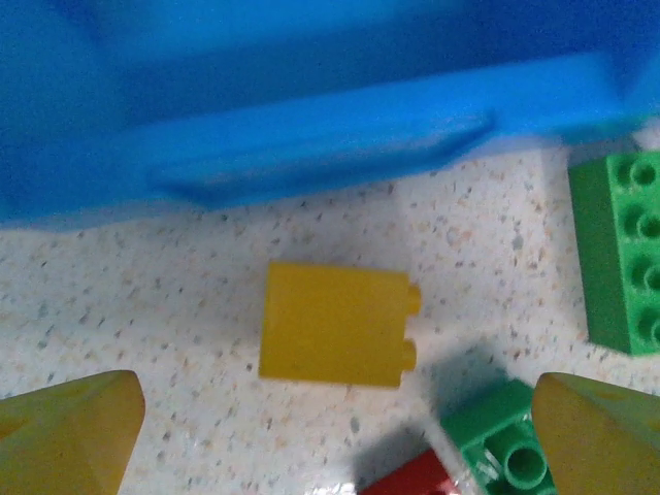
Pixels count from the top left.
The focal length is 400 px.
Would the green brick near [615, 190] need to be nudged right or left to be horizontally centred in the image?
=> Left.
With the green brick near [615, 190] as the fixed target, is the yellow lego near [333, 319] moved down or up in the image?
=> Up.
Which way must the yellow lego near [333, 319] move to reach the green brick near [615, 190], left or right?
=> Right.
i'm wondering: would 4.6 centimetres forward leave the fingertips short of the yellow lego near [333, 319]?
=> No.
